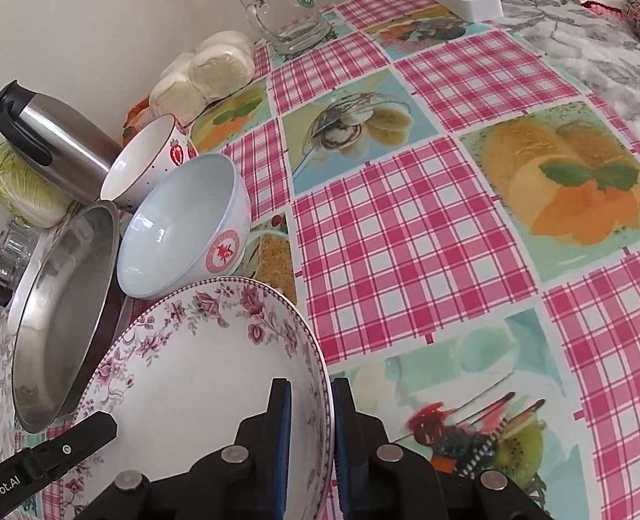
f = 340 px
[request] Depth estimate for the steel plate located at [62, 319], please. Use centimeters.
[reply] 29.4
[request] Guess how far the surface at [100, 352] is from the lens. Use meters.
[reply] 0.197
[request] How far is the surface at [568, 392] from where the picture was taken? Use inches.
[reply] 4.5
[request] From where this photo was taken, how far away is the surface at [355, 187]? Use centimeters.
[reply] 22.6
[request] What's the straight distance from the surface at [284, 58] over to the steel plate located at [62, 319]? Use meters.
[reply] 0.421
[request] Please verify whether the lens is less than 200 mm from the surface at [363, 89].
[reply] no
